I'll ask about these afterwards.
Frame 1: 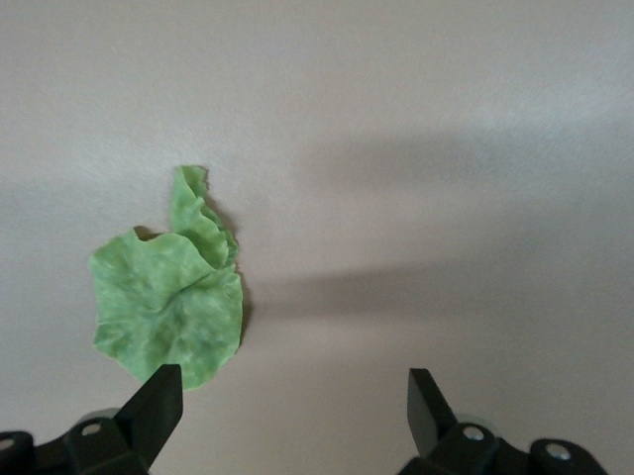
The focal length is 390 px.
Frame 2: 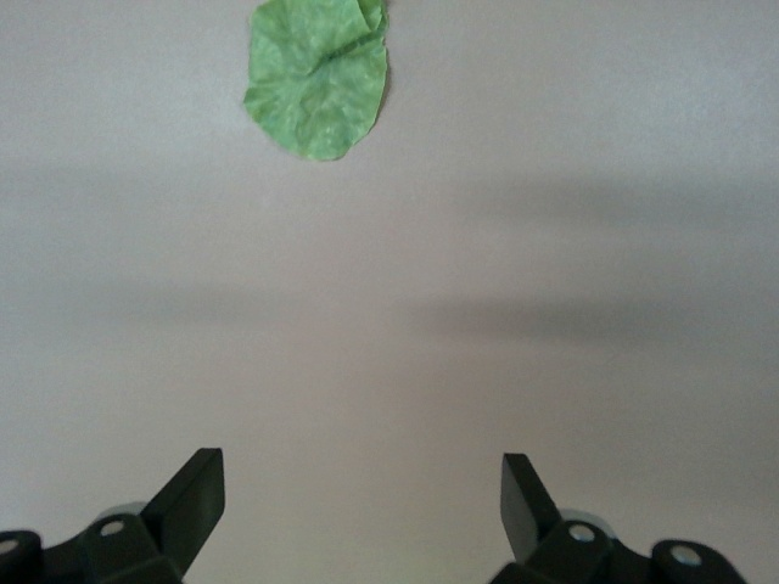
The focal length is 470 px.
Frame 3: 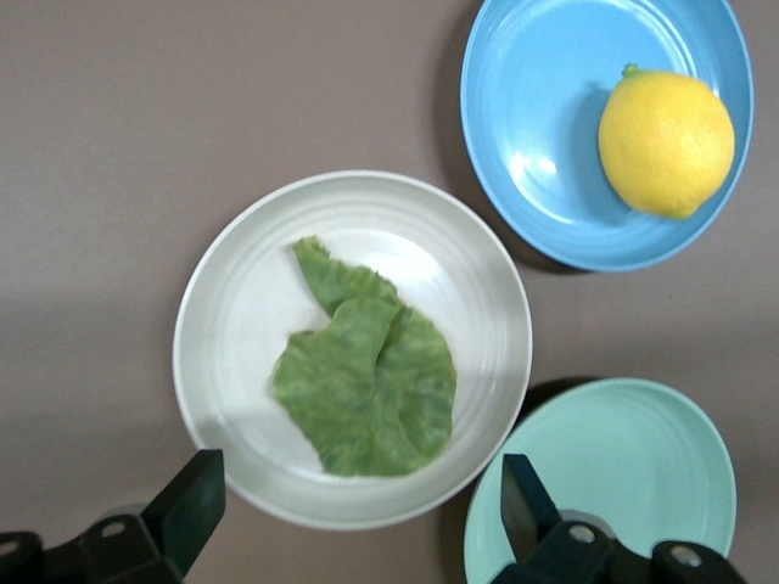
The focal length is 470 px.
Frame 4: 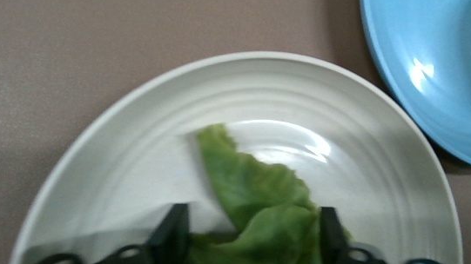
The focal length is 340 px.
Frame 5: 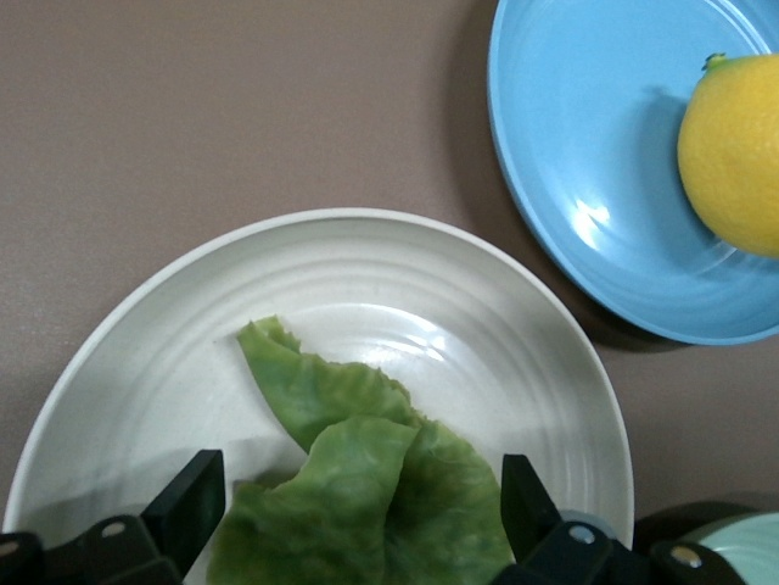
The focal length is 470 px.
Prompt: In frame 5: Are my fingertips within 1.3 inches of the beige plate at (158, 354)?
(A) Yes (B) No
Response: (B)

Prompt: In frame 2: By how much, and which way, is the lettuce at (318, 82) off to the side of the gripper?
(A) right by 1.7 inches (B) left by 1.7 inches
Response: (B)

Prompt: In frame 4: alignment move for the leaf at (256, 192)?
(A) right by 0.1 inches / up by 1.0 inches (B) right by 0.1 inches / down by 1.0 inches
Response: (A)

